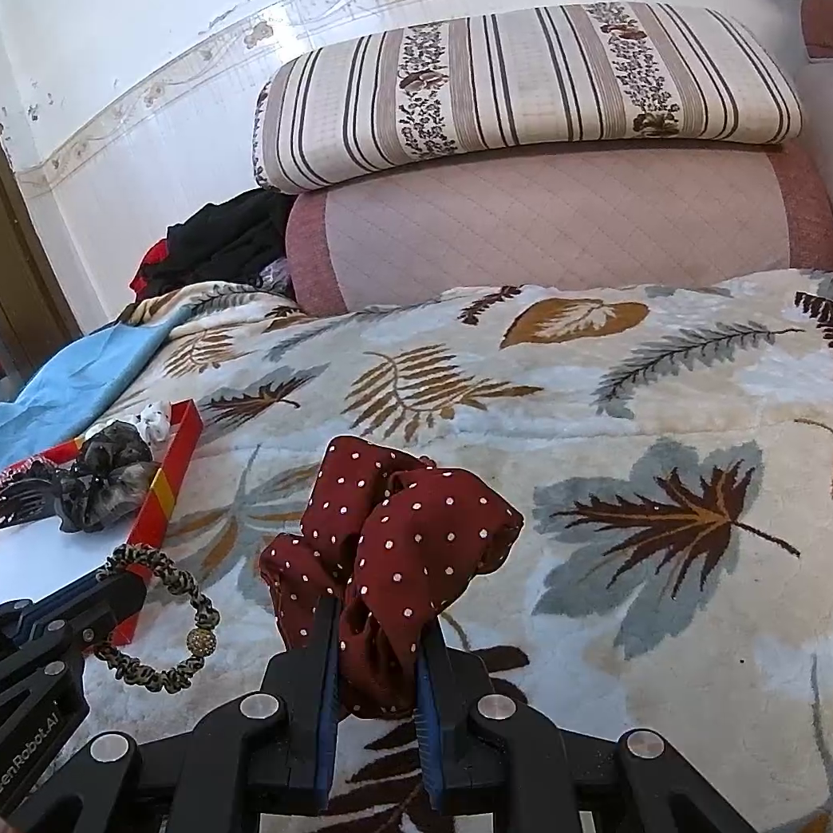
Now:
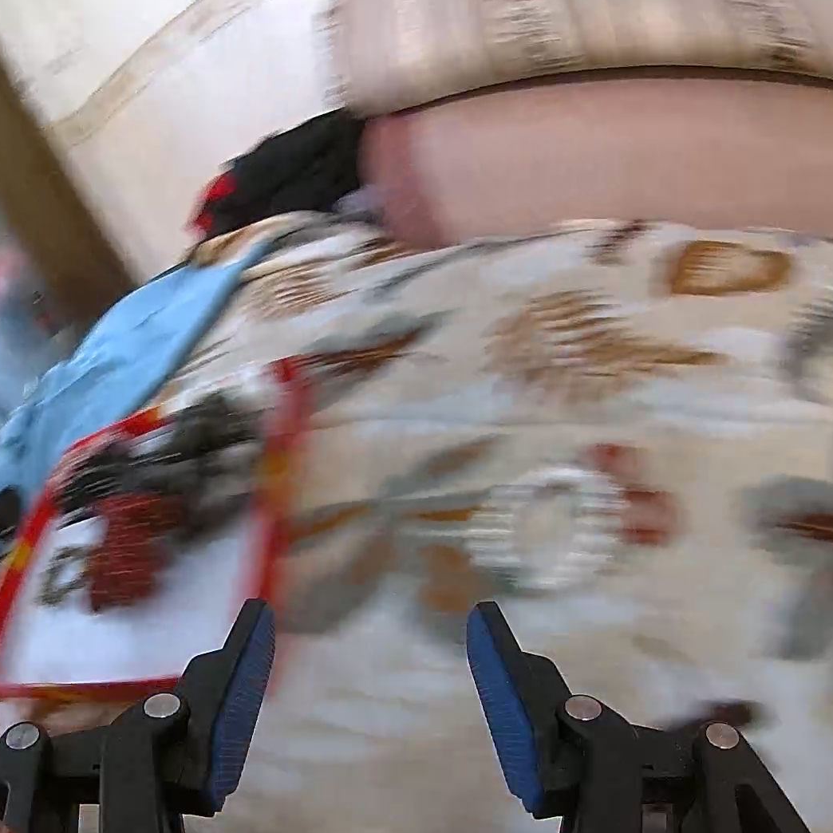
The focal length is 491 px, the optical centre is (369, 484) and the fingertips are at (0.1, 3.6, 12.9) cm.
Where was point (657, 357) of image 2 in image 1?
[486, 392]
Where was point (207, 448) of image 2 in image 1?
[106, 467]
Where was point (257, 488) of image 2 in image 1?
[144, 499]
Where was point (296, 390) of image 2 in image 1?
[190, 427]
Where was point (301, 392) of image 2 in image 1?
[195, 430]
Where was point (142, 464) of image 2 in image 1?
[57, 479]
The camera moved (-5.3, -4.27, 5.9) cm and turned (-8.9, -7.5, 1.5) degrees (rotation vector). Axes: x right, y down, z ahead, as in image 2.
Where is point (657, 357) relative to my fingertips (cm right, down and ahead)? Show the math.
In image 1: (486, 392)
Lens distortion: too large to triangulate
Estimated depth: about 26.1 cm
Right of the camera: about 18.0 cm
Down from the camera: about -7.9 cm
From the fingertips = (right, down, depth) - fingertips = (18.0, -7.9, 26.1) - (0.1, 3.6, 12.9) = (17.9, -11.5, 13.2) cm
Is that point where the fingertips would close? no
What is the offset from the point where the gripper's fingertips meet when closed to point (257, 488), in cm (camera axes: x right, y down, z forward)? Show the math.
In image 1: (144, 499)
Lens distortion: large, but it mostly cancels out here
With the camera's turn undone = (144, 499) rotated by (8.9, 7.5, -1.5) degrees = (216, 428)
Parallax in y = 428 - 488 = -60 px
Pixels from centre = 428 - 484 = -56 px
Depth = (focal length * move down - pixels from centre * move ahead) / parallax = (491 * (-4.27) - (-56) * 5.9) / (-60) = (-2096.57 - (-330.4)) / (-60) = -1766.17 / (-60) = 29.4 cm
Right of the camera: about -6.9 cm
Down from the camera: about 0.3 cm
From the fingertips = (right, down, depth) - fingertips = (-6.9, 0.3, 29.4) - (0.1, 3.6, 12.9) = (-7.0, -3.3, 16.5) cm
Is that point where the fingertips would close? no
